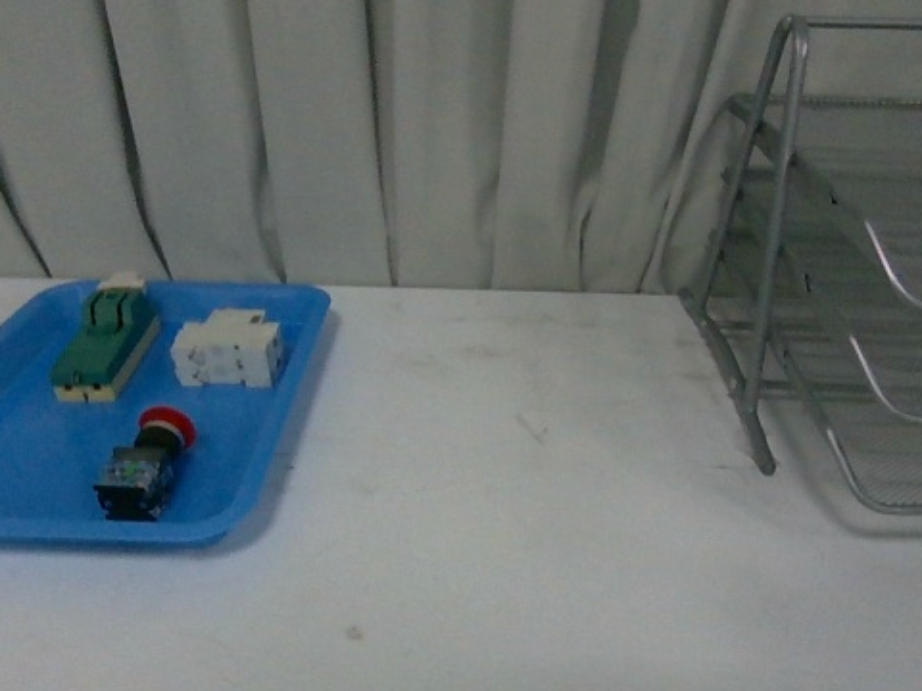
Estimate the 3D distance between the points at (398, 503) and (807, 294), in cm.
29.6
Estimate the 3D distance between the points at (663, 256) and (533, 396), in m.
0.217
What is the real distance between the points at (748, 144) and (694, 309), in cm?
16.5
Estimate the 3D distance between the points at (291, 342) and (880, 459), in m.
0.438
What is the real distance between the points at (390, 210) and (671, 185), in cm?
25.4
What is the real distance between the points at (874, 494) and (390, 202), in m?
0.470
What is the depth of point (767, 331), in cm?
53.6
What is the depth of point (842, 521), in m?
0.483
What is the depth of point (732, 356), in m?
0.613
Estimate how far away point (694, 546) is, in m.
0.492
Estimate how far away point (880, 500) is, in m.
0.438
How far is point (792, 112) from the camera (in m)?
0.492
